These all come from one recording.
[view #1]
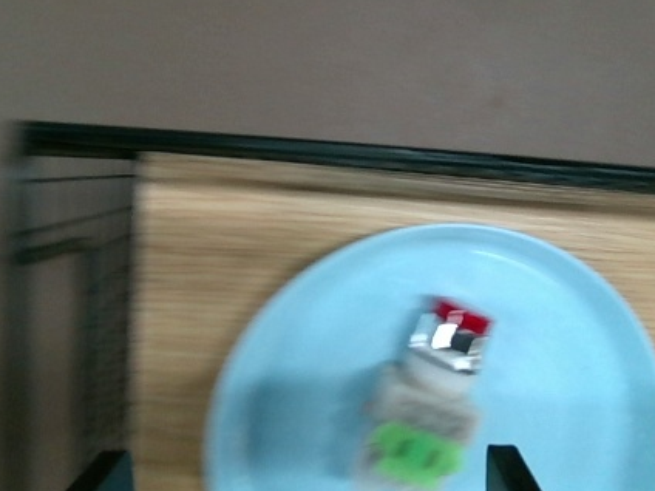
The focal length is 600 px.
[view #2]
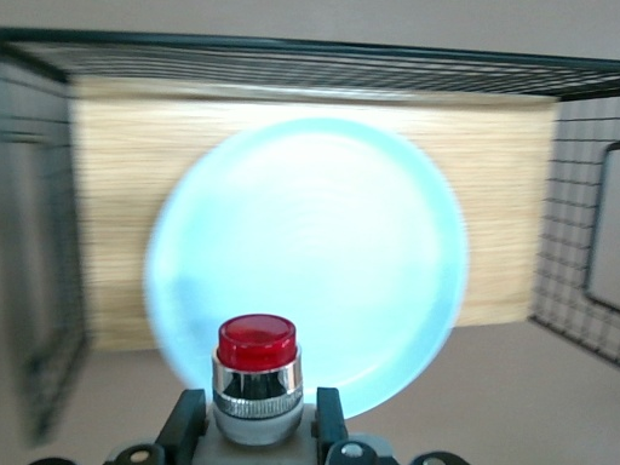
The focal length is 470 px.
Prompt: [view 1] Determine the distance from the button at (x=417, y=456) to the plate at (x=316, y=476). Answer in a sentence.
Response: It's about 4.6 centimetres.

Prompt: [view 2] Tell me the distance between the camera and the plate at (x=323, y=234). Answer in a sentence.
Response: I'd say 29.3 centimetres.

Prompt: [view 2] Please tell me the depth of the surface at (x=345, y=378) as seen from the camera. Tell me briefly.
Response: Close to 31.4 centimetres.

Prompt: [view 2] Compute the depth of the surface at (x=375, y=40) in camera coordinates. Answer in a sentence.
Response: The depth is 43.2 centimetres.

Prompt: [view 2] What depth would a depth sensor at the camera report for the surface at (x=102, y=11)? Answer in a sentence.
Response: It's about 37.2 centimetres away.

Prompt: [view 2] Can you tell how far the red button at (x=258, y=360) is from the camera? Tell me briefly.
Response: About 13.2 centimetres from the camera.

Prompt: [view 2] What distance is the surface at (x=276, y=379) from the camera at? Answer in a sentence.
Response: The camera is 13.4 centimetres from the surface at (x=276, y=379).

